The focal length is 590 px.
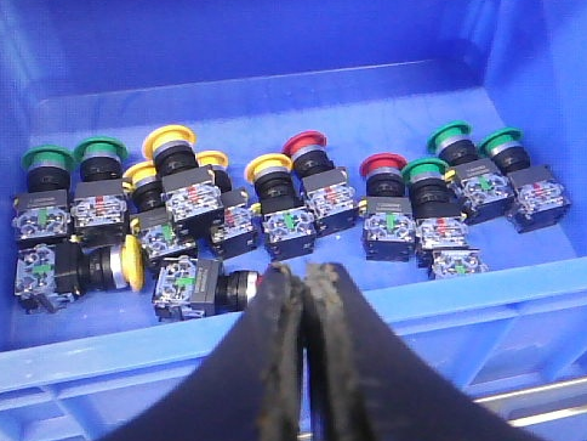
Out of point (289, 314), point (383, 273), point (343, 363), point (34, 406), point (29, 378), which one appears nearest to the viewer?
point (343, 363)

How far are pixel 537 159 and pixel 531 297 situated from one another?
0.256 meters

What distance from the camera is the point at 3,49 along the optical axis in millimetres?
439

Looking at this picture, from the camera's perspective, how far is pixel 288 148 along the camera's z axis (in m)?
0.464

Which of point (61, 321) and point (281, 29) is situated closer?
point (61, 321)

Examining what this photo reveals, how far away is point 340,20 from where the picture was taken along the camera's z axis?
1.635ft

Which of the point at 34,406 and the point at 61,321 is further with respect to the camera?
the point at 61,321

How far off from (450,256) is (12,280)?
11.52 inches

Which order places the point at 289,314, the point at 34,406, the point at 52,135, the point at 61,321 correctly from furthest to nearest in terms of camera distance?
the point at 52,135
the point at 61,321
the point at 34,406
the point at 289,314

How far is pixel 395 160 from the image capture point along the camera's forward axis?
0.451 m

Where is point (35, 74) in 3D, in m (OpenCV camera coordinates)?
(-0.211, -0.119, 0.485)

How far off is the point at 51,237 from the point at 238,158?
0.156 m

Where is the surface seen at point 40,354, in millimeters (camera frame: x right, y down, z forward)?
(-93, 49, 228)

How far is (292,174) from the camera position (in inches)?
18.39

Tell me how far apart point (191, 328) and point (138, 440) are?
0.566 ft

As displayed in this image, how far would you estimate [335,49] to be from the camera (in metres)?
0.525

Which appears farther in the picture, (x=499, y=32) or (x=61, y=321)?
(x=499, y=32)

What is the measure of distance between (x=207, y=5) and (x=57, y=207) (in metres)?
0.192

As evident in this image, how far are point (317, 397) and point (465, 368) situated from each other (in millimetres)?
239

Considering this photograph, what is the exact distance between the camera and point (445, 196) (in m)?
0.436

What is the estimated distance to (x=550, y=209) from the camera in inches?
17.04

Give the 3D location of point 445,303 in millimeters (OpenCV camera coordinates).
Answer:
(62, 33, 246)

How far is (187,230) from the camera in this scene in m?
0.400
